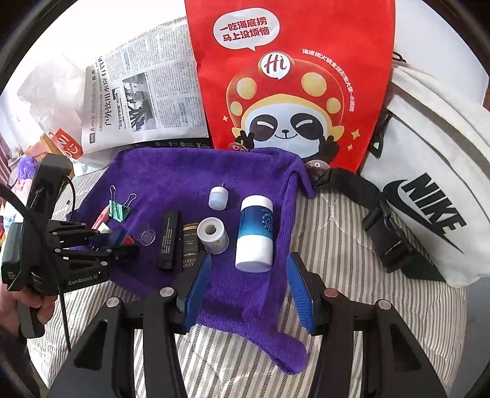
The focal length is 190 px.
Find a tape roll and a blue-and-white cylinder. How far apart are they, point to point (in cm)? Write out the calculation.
Tape roll: pixel (213, 234), depth ≈ 18.4 cm
Blue-and-white cylinder: pixel (256, 234), depth ≈ 17.4 cm
Difference across the image ≈ 4.2 cm
Depth difference = 18.4 − 17.4 = 1.0 cm
Straight-line distance = √(difference across the image² + depth difference²) = √(4.2² + 1.0²) = 4.3 cm
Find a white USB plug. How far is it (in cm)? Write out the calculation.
Location: (219, 197)
Edges: (215, 209), (222, 184)
Size in pixels = √((222 − 215)² + (209 − 184)²) = 26 px
Real size ≈ 3.3 cm
Distance = focal length × real size / size in pixels = 190 × 3.3 / 26 = 24.1 cm
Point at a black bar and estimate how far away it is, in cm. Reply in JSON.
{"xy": [168, 240], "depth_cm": 20.3}
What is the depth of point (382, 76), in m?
0.124
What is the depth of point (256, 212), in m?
0.190
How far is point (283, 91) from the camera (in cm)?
18.2
